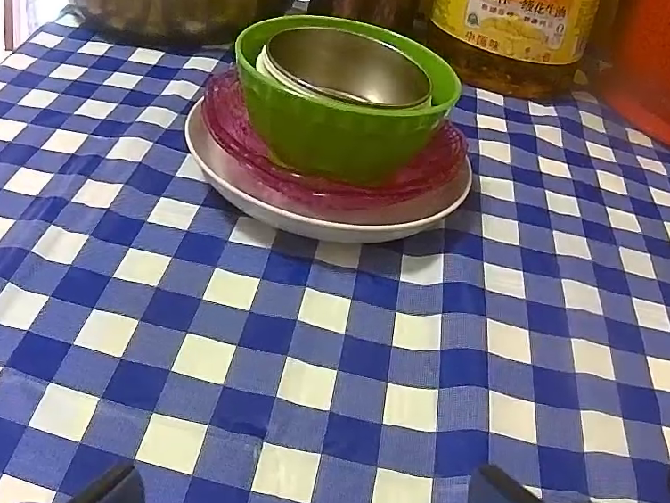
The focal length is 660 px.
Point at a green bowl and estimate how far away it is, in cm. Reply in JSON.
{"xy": [343, 107], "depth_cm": 36.1}
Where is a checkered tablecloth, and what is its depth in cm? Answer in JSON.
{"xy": [325, 375], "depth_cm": 34.7}
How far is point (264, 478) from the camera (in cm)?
29.7
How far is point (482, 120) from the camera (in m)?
0.57
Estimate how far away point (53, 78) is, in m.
0.54
